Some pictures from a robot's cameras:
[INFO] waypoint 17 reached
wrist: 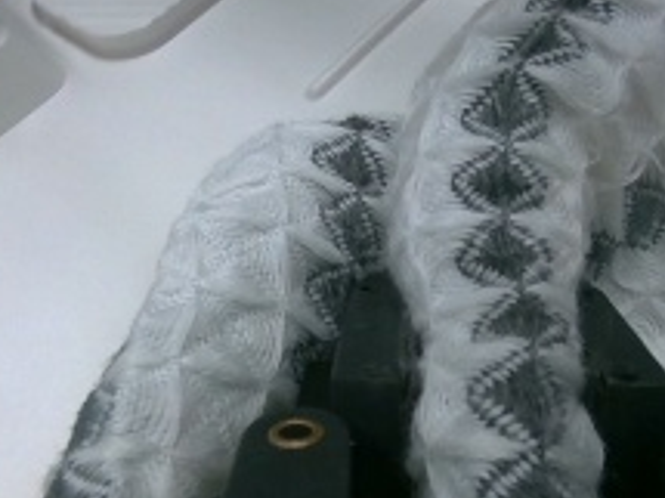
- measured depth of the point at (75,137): 16.1 cm
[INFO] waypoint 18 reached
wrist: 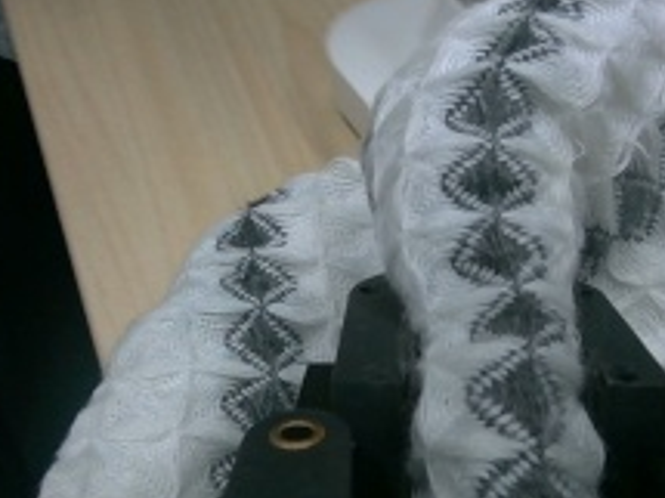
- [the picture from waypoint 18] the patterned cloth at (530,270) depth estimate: 6.5 cm
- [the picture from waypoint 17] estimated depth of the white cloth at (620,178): 8.3 cm
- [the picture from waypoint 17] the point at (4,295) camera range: 14.1 cm
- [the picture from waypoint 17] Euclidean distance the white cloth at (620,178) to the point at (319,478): 5.3 cm
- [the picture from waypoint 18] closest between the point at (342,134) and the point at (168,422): The point at (168,422)
